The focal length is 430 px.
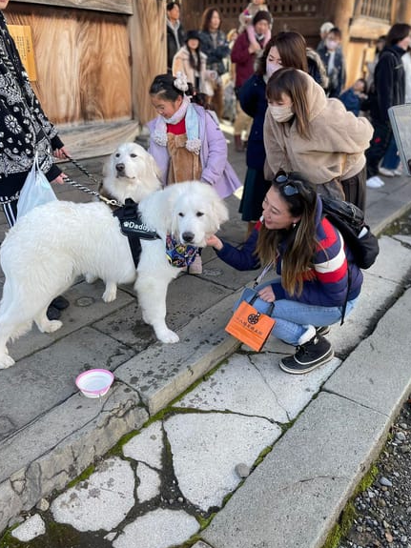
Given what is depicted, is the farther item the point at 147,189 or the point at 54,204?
the point at 147,189

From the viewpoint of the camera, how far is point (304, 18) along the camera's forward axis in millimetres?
10349

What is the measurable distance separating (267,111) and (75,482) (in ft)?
9.49

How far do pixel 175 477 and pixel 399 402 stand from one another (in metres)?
1.53

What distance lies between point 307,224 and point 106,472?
1782 millimetres

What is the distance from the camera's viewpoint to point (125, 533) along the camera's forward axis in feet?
6.81

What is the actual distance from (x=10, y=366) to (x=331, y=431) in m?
2.07

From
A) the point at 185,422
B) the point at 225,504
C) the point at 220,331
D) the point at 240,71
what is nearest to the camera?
the point at 225,504

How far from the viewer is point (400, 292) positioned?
431 cm

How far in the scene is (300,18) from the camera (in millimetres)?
10425

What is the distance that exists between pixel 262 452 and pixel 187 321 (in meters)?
1.24

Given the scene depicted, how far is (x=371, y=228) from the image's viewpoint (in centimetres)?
533

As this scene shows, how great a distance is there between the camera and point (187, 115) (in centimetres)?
375

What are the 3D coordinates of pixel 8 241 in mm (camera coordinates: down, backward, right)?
(-200, -2638, -1219)

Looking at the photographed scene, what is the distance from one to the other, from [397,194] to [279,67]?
164 inches

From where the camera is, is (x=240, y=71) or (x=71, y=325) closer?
(x=71, y=325)

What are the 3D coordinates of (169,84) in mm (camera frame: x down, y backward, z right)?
(-1580, -3531, -302)

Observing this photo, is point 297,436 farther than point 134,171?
No

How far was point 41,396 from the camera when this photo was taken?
2600 mm

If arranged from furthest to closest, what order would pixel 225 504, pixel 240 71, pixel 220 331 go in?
1. pixel 240 71
2. pixel 220 331
3. pixel 225 504

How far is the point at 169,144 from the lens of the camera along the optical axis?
12.6 ft

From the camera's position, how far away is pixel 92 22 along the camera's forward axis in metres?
6.33

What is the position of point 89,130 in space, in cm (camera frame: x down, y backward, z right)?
(-227, -669, -183)
